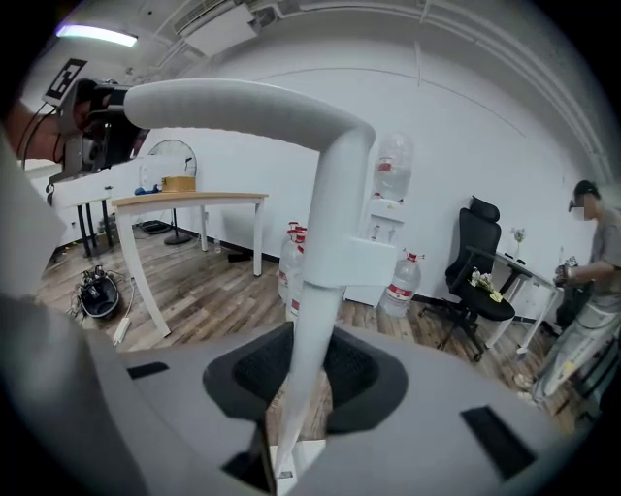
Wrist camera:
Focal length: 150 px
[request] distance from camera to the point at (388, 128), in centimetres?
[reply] 91.2 centimetres.
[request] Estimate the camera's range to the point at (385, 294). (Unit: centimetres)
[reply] Looks like 109.9 centimetres.
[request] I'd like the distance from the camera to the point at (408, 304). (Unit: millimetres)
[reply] The camera is 1051 millimetres from the point at (408, 304).
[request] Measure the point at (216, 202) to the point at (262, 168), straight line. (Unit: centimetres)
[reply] I get 82.0 centimetres.
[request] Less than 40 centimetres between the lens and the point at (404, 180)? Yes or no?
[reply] no
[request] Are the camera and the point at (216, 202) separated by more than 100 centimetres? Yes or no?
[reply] no
